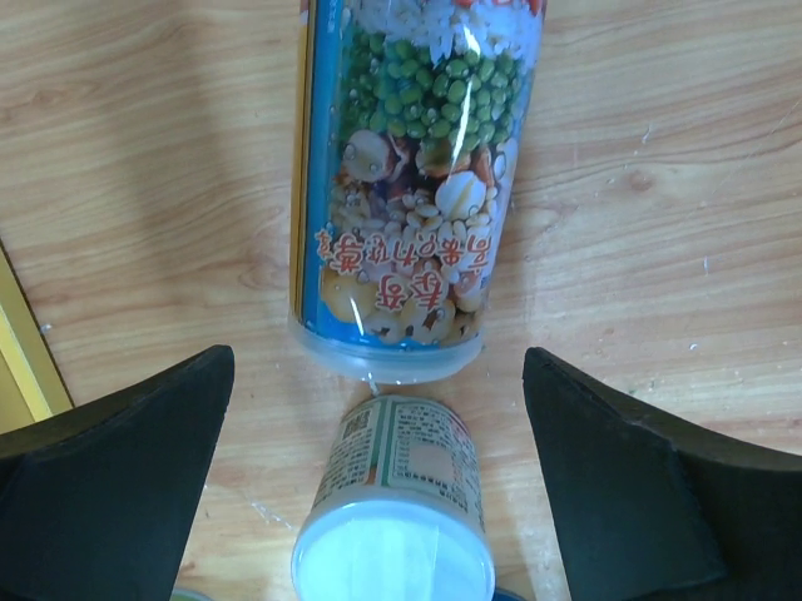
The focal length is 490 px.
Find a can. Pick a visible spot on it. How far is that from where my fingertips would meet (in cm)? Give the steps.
Where the fingertips would meet: pixel (376, 361), depth ≈ 14.9 cm
Can: pixel (394, 526), depth ≈ 15.3 cm
Ahead = object depth - fingertip depth = 15.3 - 14.9 = 0.4 cm
Right of the fingertips ≈ 0.5 cm
Down from the fingertips ≈ 5.3 cm
Distance = sqrt(ahead^2 + right^2 + down^2) = sqrt(0.4^2 + 0.5^2 + 5.3^2) = 5.3 cm
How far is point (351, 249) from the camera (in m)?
0.131
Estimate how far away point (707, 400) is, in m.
0.207
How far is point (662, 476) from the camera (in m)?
0.069
